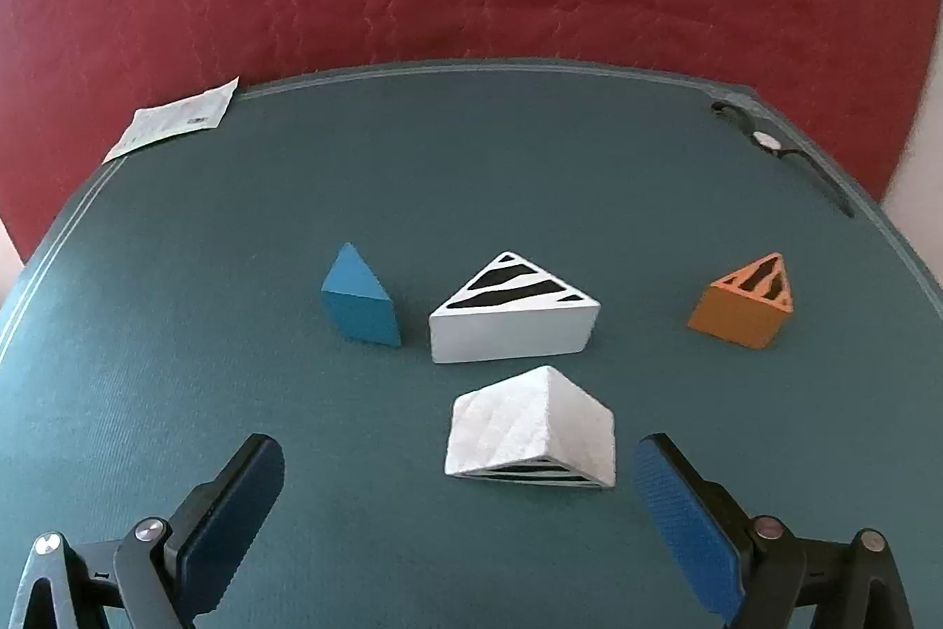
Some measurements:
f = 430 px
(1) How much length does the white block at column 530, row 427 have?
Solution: approx. 5.5 cm
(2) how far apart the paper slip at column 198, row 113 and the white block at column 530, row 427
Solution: approx. 41.6 cm
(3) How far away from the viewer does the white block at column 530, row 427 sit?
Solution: approx. 11.9 cm
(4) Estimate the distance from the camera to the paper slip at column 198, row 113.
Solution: approx. 33.1 cm
